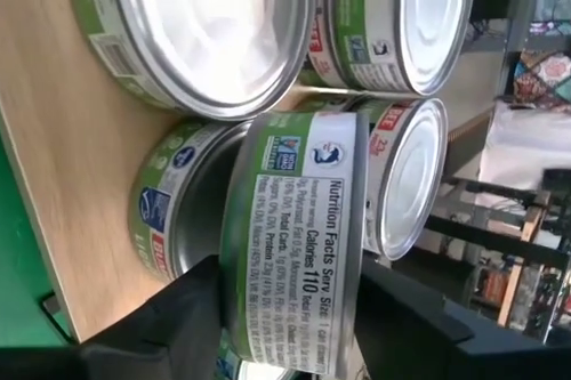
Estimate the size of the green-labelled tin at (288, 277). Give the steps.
Physical size ≈ 6.9 cm
Edges: (282, 366), (301, 113)
Size in pixels = √((301 - 282)² + (366 - 113)²) = 254 px
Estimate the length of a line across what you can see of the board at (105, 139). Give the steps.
Physical size ≈ 6.1 cm
Edges: (14, 171), (173, 116)
Size in pixels = √((173 - 14)² + (171 - 116)²) = 168 px
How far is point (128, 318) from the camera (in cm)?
6.8
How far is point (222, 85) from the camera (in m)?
0.129
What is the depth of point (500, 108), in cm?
393.5
